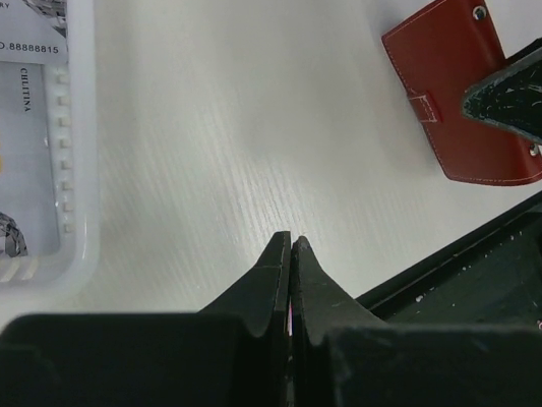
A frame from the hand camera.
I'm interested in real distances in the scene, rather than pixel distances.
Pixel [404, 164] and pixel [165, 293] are 7 inches apart.
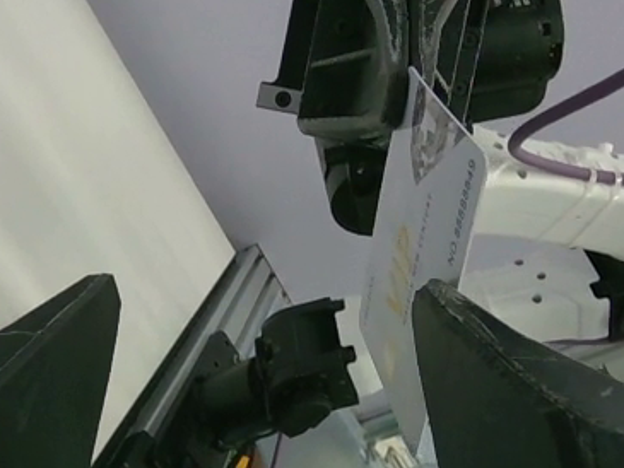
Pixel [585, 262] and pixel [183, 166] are 18 inches apart.
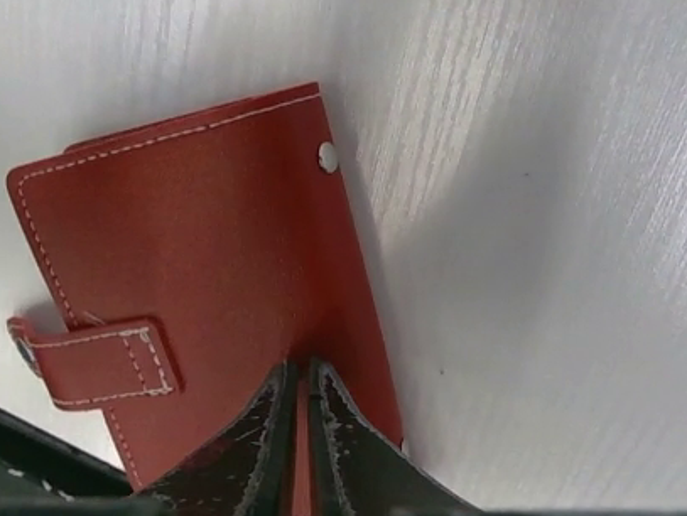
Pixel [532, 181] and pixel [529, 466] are 3 inches apart.
